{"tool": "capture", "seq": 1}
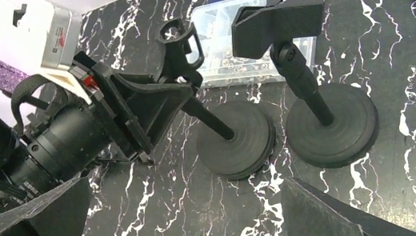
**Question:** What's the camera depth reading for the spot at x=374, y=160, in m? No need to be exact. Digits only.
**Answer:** 0.41

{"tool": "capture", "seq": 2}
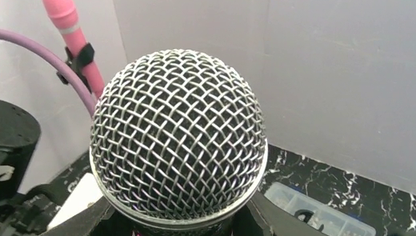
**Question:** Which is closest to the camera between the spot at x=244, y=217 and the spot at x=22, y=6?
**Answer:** spot at x=244, y=217

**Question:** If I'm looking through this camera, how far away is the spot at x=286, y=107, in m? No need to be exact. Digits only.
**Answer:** 0.78

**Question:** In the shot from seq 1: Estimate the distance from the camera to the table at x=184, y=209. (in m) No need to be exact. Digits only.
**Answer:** 0.51

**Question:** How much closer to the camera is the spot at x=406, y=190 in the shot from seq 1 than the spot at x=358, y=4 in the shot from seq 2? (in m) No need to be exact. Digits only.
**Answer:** 0.21

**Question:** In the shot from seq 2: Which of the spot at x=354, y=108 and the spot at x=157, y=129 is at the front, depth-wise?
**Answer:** spot at x=157, y=129

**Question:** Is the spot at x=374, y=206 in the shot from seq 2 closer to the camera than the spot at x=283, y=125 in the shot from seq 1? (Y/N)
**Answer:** N

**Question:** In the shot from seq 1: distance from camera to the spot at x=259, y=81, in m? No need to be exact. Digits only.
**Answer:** 0.52

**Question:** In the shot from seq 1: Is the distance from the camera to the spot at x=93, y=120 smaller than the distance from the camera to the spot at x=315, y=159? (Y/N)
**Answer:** Y

